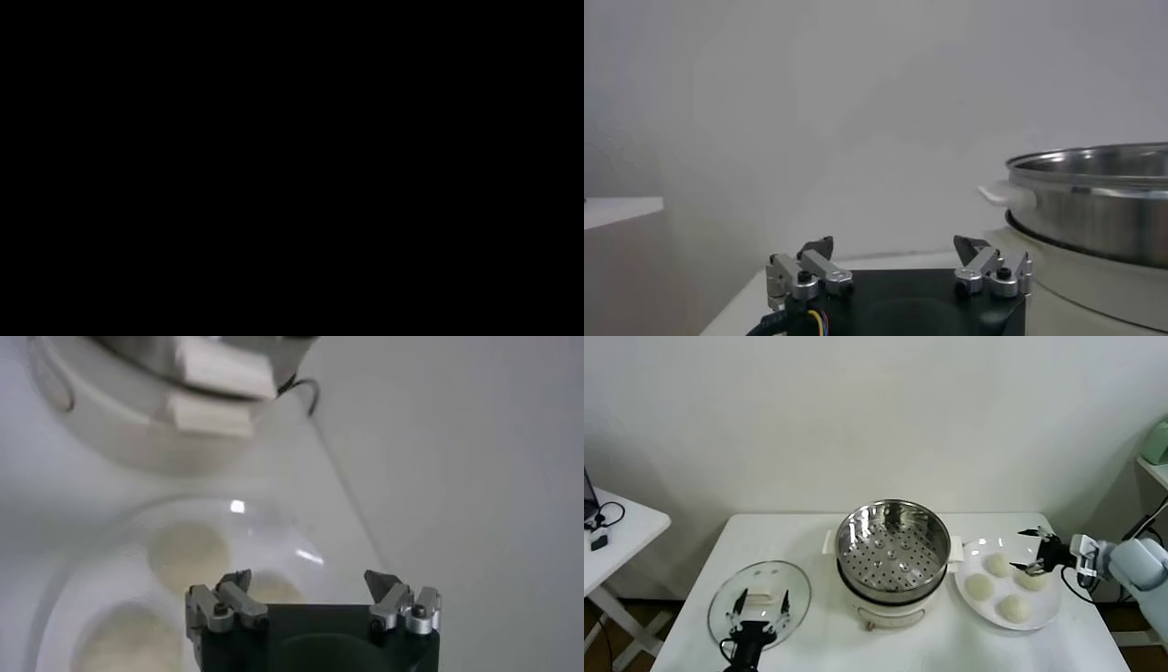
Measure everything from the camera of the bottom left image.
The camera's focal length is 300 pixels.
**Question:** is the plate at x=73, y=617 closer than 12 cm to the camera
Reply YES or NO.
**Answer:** NO

